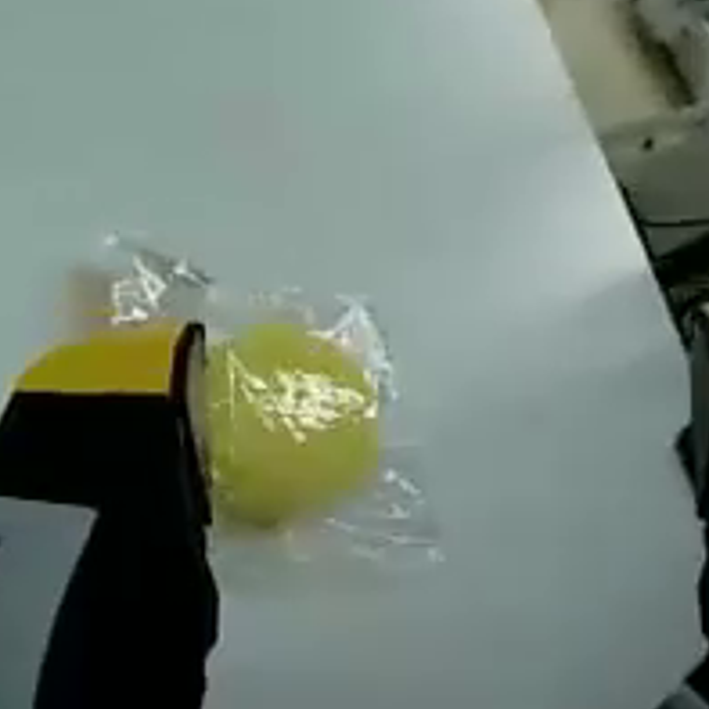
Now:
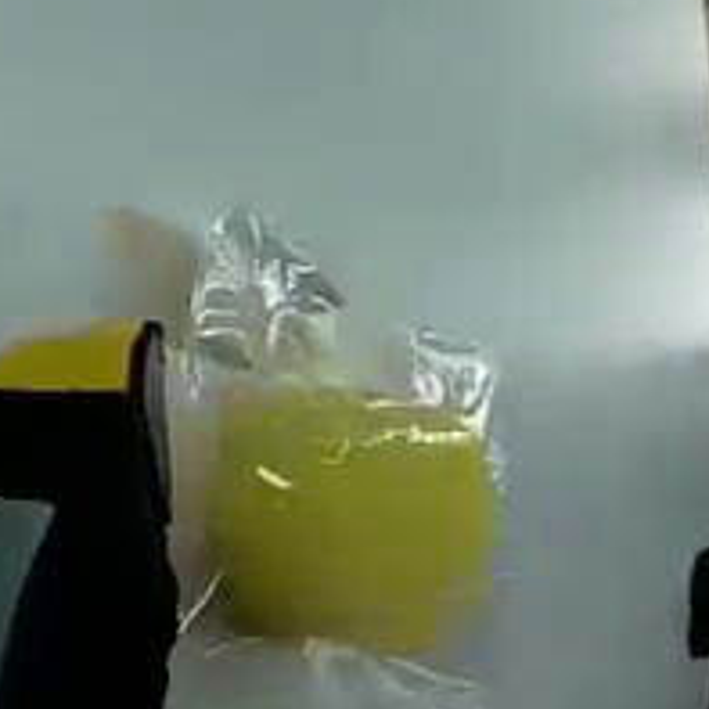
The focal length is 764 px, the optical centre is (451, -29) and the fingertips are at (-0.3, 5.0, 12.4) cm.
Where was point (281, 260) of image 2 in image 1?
[158, 262]
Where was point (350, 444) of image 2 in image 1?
[253, 380]
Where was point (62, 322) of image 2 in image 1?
[75, 335]
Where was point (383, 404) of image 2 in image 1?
[272, 348]
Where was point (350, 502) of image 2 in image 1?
[256, 408]
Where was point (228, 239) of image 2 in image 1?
[122, 257]
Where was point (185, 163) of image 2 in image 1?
[101, 218]
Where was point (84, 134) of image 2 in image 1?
[19, 215]
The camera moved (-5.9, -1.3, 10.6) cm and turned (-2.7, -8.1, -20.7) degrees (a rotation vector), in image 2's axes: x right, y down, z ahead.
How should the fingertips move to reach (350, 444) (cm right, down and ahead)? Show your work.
In image 1: (253, 380)
Lens distortion: too large to triangulate
Depth ≈ 15.2 cm
Right of the camera ≈ -2.3 cm
Down from the camera ≈ 11.0 cm
Offset = (right, down, depth) − fingertips = (-2.3, 11.0, 15.2) − (-0.3, 5.0, 12.4) = (-2.0, 6.0, 2.8) cm
Between the fingers? no
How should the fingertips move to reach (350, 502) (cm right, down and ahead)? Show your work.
In image 1: (256, 408)
Lens distortion: too large to triangulate
Depth ≈ 14.3 cm
Right of the camera ≈ -2.3 cm
Down from the camera ≈ 12.1 cm
Offset = (right, down, depth) − fingertips = (-2.3, 12.1, 14.3) − (-0.3, 5.0, 12.4) = (-2.0, 7.1, 1.9) cm
Between the fingers? no
